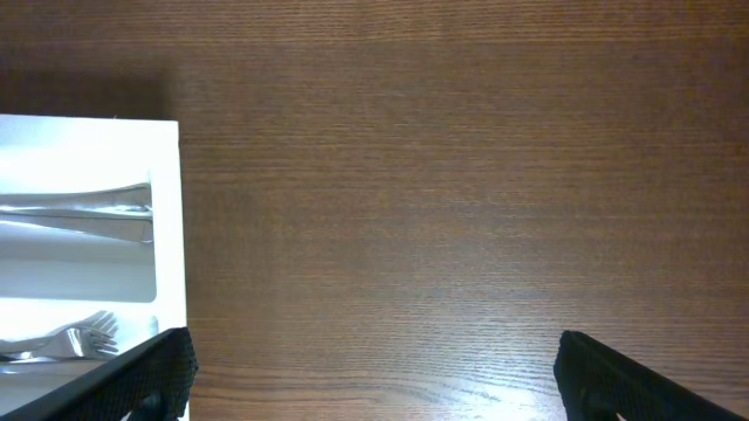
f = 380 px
1. Is the fork seen at (78, 343) still farther away than 90 millimeters along the line the tool tip is pointing? Return JSON.
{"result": true}
2. Where's the fork seen at (78, 343) relative to the claw, left or right? Return JSON.
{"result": "left"}
